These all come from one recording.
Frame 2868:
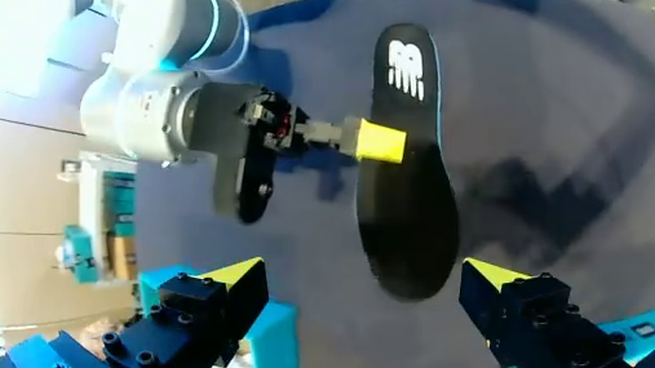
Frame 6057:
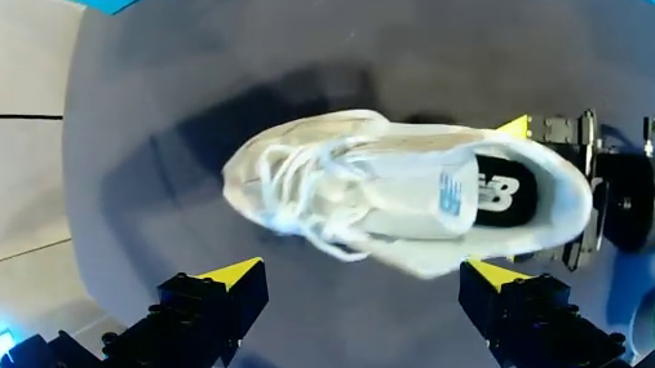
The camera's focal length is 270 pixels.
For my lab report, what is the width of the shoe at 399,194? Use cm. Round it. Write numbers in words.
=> nine centimetres
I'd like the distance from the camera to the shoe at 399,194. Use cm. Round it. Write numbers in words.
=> sixteen centimetres
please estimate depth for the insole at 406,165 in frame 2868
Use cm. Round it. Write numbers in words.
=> twenty-two centimetres
